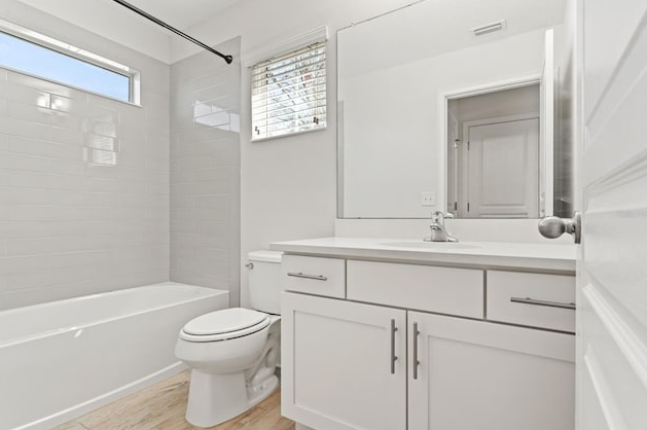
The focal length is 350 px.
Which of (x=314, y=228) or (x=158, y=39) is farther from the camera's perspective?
(x=158, y=39)

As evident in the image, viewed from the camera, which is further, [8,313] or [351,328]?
[8,313]

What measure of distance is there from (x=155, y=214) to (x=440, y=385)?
8.47 feet

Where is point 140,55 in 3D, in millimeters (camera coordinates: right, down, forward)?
(-1469, -1284, 2823)

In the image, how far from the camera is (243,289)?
2.55 meters

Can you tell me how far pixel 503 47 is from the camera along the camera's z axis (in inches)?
61.8

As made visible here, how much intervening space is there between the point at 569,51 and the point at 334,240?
123cm

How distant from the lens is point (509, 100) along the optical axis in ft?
5.11

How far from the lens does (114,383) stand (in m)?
1.95

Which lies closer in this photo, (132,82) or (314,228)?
(314,228)

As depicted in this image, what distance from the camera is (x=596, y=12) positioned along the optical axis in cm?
47

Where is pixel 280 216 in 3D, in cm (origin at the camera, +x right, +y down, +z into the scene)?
(-29, 1, 233)

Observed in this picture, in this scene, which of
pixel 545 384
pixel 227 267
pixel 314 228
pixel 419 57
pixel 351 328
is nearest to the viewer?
pixel 545 384

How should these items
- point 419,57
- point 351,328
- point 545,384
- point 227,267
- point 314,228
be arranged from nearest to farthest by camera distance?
point 545,384 < point 351,328 < point 419,57 < point 314,228 < point 227,267

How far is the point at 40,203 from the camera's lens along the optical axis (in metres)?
2.29

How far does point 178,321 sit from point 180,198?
109 centimetres

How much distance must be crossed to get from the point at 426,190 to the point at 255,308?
1.27 m

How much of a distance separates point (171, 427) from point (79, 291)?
1.34m

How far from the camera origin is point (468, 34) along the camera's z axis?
1.66m

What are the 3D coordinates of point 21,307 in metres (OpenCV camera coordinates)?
(-1.87, 0.57, 2.18)

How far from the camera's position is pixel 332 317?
1407 millimetres

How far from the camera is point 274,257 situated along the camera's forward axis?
215cm

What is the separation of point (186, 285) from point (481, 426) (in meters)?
2.36
